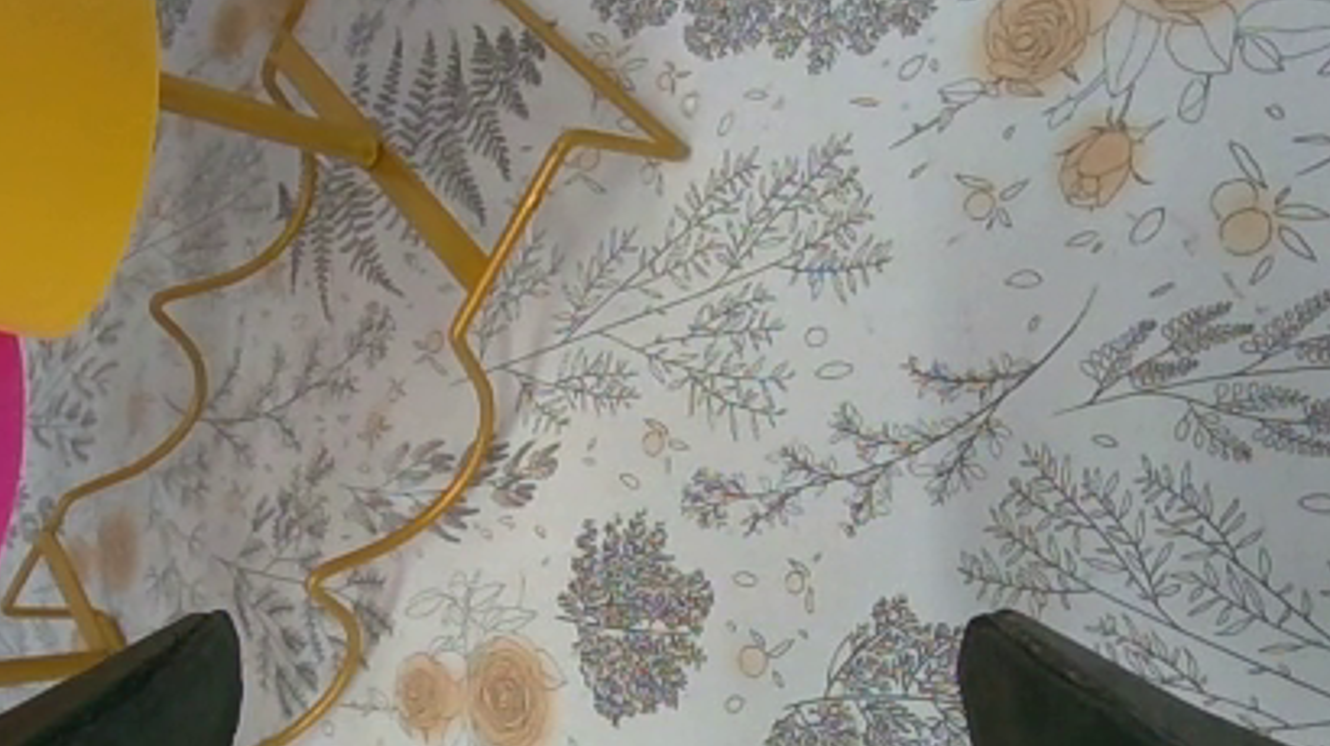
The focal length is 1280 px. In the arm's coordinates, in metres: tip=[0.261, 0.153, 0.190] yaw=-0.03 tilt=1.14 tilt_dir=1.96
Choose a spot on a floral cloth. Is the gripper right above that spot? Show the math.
Floral cloth: at (1133, 257)
Going straight down, the gripper lands at: (1146, 629)
Error right in the image ≈ 0.002 m
Error up in the image ≈ 0.085 m
Image right, in the arm's axes = (cos(yaw), sin(yaw)) = (cos(-0.03), sin(-0.03)) = (1.000, -0.030)
Image up, in the arm's axes = (-sin(yaw), cos(yaw)) = (0.030, 1.000)
Move = error right × image right + error up × image up = 0.002 × (1.000, -0.030) + 0.085 × (0.030, 1.000) = (0.005, 0.085) m
Target = tip + move = (0.261, 0.153) + (0.005, 0.085) = (0.266, 0.238) m
Length of the move = √(0.005² + 0.085²) = 0.085 m
Lined up (within 0.02 m)? 0.085 ≥ 0.02, so no
